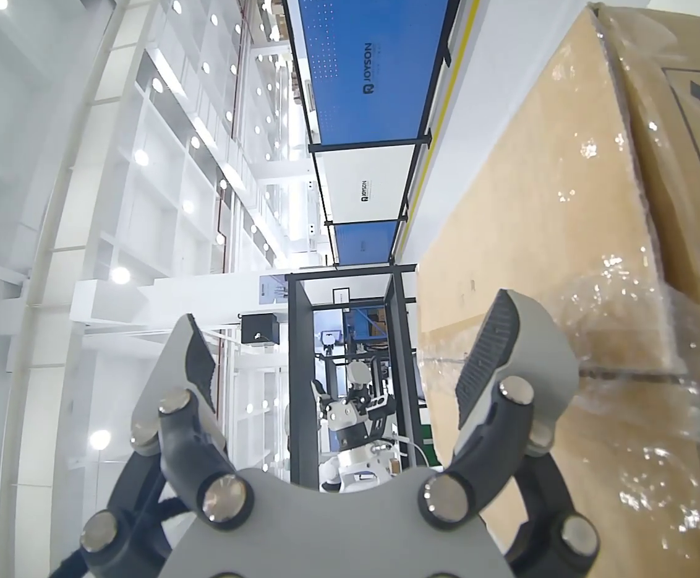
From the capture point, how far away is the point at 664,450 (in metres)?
0.076

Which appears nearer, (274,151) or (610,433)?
(610,433)

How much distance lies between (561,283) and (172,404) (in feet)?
0.469

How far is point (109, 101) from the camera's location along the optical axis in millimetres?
3055

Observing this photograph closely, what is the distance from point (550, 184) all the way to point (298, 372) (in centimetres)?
83.3

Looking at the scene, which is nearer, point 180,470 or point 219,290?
point 180,470

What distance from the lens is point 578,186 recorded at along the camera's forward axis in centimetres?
10.4

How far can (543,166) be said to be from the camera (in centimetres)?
12.2

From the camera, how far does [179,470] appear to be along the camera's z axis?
6.6 centimetres

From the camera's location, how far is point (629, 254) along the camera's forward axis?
85 millimetres

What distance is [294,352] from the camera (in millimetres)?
875

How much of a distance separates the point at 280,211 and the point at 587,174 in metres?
6.160

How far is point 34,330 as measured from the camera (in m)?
2.520

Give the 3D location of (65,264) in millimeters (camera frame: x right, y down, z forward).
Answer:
(-2622, -213, 2637)

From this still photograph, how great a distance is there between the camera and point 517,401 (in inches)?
2.80

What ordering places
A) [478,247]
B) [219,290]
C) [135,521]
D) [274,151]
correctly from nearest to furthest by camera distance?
[135,521], [478,247], [219,290], [274,151]

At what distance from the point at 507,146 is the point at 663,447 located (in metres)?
0.138

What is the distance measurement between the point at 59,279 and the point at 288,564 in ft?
12.075

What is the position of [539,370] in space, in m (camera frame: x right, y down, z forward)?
(0.050, 0.022, 0.077)

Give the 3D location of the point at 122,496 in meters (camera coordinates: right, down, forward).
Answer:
(-0.052, 0.048, 0.067)

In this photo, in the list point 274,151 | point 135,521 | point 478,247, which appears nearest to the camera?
point 135,521

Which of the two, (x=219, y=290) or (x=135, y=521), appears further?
(x=219, y=290)

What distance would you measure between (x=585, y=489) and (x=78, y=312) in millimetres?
3510
